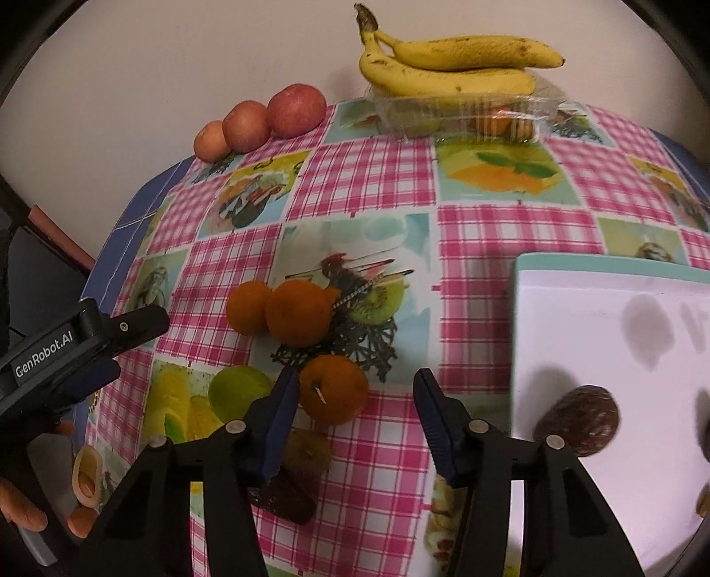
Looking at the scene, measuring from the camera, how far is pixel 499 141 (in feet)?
0.632

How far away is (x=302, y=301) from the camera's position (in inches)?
5.64

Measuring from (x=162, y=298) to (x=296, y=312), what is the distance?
0.647ft

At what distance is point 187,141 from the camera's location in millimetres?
394

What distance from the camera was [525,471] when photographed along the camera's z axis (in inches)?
2.27

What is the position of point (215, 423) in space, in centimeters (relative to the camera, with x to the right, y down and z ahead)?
(-9.6, 8.2, 15.9)

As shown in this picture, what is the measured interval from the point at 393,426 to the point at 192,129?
0.568 meters

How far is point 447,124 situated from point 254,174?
214mm

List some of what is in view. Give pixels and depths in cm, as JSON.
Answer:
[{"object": "orange", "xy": [333, 394], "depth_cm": 12.0}, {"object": "tray", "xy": [524, 320], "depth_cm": 12.8}, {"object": "tabletop", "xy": [377, 187], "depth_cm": 19.9}]

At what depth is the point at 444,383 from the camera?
5.20 inches

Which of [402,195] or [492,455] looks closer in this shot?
[492,455]

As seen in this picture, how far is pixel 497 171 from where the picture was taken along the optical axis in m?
0.174

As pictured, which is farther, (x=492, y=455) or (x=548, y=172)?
(x=548, y=172)

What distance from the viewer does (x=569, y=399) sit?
0.087 meters

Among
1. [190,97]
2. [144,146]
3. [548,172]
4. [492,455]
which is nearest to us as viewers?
[492,455]

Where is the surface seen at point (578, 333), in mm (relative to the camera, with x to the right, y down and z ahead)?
(126, 16, 113)

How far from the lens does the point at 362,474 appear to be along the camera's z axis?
12.3 centimetres

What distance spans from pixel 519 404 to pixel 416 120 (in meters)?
0.233
